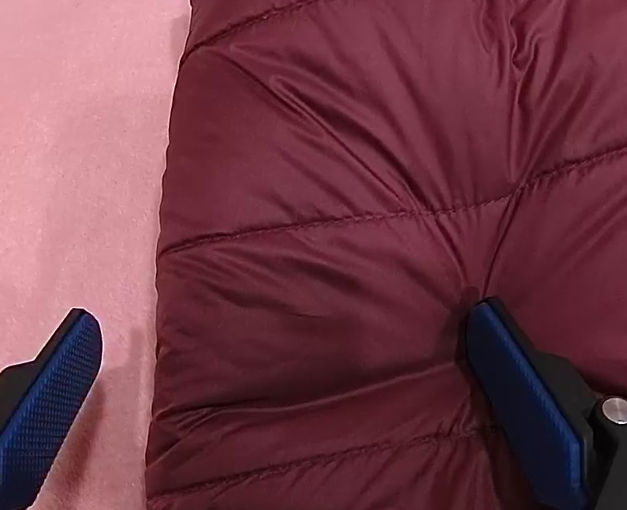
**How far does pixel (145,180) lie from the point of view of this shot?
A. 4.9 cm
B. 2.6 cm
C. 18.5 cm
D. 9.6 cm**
C

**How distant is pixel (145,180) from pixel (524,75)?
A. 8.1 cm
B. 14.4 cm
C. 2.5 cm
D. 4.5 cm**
B

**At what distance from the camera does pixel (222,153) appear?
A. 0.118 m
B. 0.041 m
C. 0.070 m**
A

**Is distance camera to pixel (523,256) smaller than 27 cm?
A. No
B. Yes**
B

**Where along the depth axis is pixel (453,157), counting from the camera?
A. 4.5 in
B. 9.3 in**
A

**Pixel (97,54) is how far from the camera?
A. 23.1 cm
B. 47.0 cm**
A

